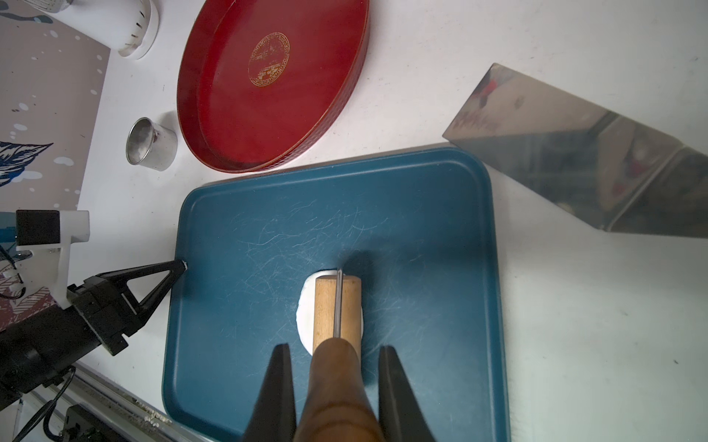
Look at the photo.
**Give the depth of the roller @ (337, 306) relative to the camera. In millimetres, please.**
~165 mm

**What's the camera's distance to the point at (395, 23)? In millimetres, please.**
~260 mm

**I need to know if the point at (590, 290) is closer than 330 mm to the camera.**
yes

